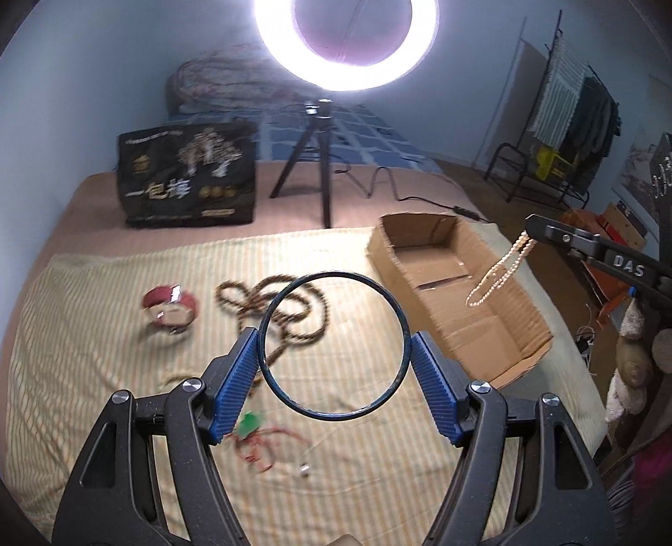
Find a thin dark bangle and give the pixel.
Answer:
[333,275]

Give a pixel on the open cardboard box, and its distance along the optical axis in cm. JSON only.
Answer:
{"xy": [495, 333], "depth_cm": 31.5}

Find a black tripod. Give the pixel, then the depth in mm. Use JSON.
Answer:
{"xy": [325, 166], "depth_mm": 382}

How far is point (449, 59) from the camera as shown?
3.990 feet

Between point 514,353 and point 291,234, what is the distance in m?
0.368

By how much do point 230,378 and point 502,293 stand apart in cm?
38.0

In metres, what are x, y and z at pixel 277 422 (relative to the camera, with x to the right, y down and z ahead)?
(-0.053, 0.137, 0.209)

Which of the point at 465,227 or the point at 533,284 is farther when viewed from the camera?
the point at 533,284

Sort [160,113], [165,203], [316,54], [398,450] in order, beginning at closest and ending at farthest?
[398,450]
[316,54]
[165,203]
[160,113]

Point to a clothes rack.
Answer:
(564, 123)

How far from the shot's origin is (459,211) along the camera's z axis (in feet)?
1.795

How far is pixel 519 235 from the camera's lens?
49.87 inches

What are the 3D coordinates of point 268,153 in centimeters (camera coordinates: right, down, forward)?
(-17.1, -30.3, 61.0)

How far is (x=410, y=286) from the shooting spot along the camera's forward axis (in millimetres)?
271

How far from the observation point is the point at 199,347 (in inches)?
9.50

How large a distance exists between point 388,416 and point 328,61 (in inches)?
16.86

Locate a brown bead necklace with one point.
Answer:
(248,294)

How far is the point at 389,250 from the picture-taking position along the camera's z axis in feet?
0.980

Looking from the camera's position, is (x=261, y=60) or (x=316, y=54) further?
(x=261, y=60)

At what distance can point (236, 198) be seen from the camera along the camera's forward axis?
1.184 ft

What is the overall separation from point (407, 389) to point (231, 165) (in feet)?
1.211

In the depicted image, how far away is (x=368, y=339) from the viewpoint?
28.8 cm

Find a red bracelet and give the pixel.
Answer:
(171, 305)
